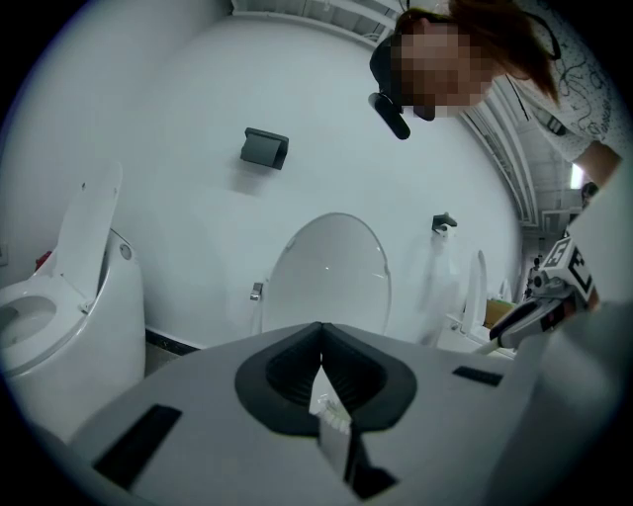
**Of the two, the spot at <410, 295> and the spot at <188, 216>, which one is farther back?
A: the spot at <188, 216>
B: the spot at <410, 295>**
B: the spot at <410, 295>

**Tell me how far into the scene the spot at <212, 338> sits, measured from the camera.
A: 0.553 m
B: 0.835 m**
A: 0.553 m

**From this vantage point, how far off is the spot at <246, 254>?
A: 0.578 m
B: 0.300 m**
A: 0.578 m

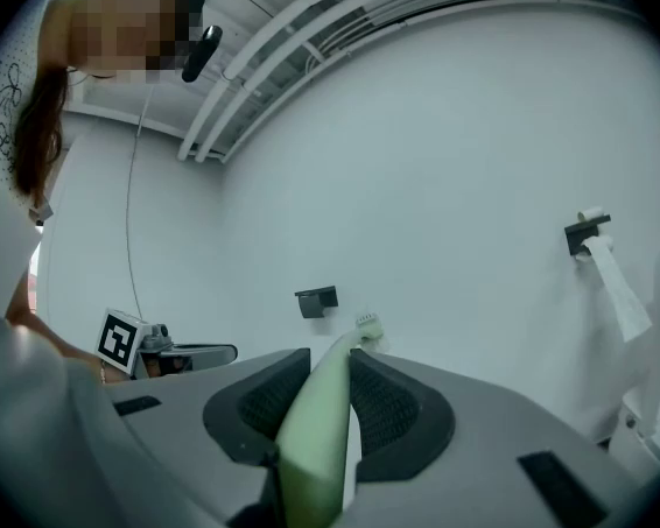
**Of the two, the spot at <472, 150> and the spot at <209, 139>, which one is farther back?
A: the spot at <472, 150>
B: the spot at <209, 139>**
B: the spot at <209, 139>

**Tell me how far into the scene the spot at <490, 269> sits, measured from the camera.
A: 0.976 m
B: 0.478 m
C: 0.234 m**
B: 0.478 m

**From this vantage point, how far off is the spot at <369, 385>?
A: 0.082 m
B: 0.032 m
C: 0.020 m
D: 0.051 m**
A: 0.082 m

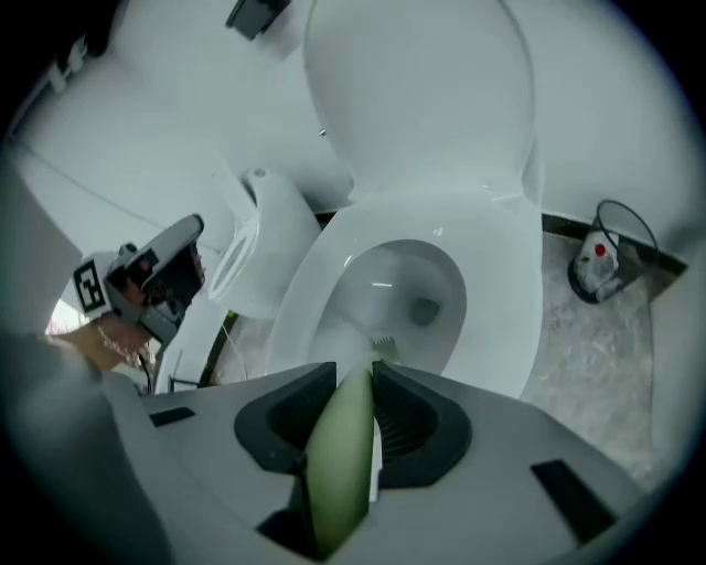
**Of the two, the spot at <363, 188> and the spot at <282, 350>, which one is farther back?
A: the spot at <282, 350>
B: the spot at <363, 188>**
B: the spot at <363, 188>

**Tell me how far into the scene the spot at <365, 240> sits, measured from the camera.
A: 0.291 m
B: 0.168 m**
A: 0.291 m

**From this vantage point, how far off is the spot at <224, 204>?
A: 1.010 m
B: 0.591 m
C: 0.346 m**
A: 1.010 m

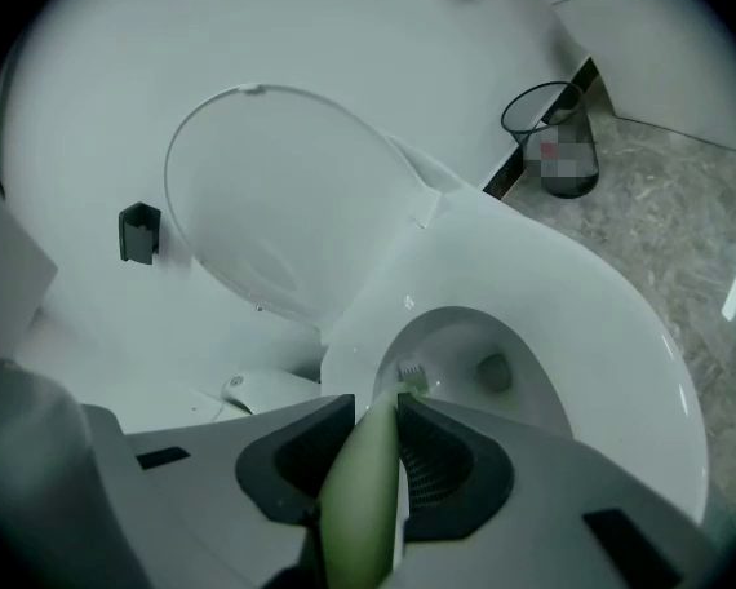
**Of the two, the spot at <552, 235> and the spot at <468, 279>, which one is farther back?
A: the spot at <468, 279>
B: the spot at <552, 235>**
A: the spot at <468, 279>

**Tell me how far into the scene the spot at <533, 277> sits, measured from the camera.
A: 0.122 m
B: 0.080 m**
A: 0.122 m

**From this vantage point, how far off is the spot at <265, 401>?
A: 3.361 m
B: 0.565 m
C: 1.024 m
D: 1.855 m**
B: 0.565 m

